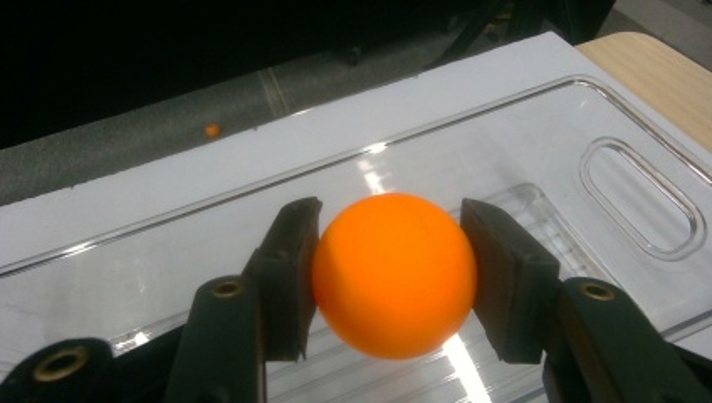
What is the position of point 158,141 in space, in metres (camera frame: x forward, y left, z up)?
(1.161, 0.628, 0.190)

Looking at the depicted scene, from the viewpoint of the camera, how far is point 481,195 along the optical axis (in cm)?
20.8

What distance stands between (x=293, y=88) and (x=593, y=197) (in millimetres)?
1212

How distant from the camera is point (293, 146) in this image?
246 millimetres

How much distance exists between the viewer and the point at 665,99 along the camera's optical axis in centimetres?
27.1

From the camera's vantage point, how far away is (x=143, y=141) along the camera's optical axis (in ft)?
3.818

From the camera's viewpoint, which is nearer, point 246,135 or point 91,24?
point 246,135

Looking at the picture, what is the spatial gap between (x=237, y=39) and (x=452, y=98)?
102.0 cm

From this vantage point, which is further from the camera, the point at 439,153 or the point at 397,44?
the point at 397,44

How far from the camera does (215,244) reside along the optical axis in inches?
6.04

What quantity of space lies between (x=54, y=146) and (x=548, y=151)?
1.461m

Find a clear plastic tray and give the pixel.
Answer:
(538, 143)

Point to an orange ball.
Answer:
(392, 272)

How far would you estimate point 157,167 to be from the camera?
243 millimetres

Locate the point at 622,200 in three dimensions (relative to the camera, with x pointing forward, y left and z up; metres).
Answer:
(0.202, -0.149, 0.000)

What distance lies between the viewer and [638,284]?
17.7 centimetres

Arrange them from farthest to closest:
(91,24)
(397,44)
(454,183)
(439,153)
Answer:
(397,44) → (91,24) → (454,183) → (439,153)

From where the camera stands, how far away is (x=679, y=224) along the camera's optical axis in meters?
0.192

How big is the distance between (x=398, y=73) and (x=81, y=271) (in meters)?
1.308
